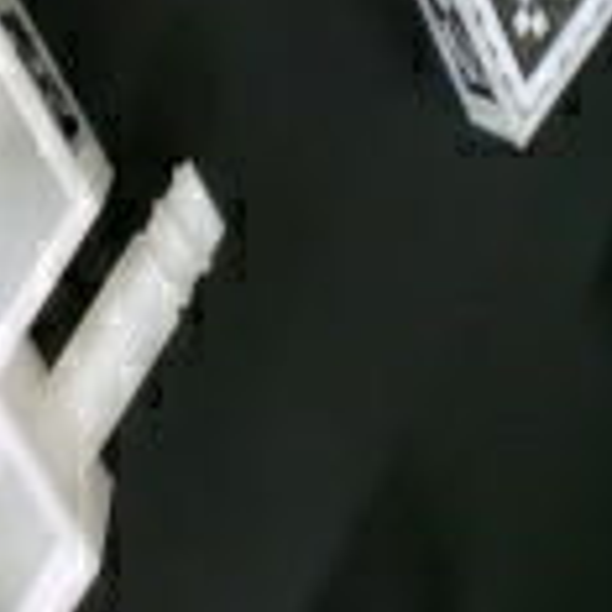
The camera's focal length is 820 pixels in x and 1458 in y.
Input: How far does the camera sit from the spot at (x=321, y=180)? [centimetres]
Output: From the viewpoint of this photo, the spot at (x=321, y=180) is 20 centimeters away.
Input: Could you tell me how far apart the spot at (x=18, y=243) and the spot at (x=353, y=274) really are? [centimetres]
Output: The straight-line distance between the spot at (x=18, y=243) and the spot at (x=353, y=274) is 8 centimeters.
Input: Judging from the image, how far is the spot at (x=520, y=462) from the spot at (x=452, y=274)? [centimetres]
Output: Between the spot at (x=520, y=462) and the spot at (x=452, y=274), the distance is 3 centimeters.
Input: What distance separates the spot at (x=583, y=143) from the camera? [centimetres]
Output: The spot at (x=583, y=143) lies at roughly 21 centimeters from the camera.
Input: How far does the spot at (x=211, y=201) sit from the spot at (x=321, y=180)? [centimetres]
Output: Measured point to point, the spot at (x=321, y=180) and the spot at (x=211, y=201) are 3 centimeters apart.
